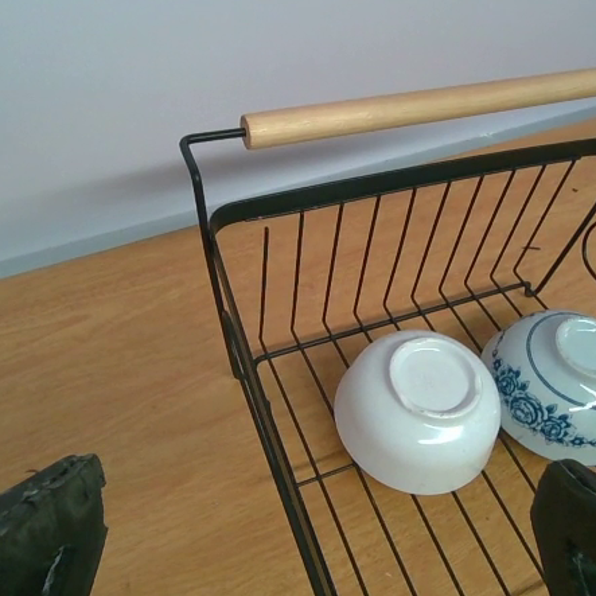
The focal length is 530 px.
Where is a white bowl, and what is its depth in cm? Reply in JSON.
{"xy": [417, 400], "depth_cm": 31.6}
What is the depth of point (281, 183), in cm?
56.0
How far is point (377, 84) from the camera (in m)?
0.519
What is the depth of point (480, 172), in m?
0.344
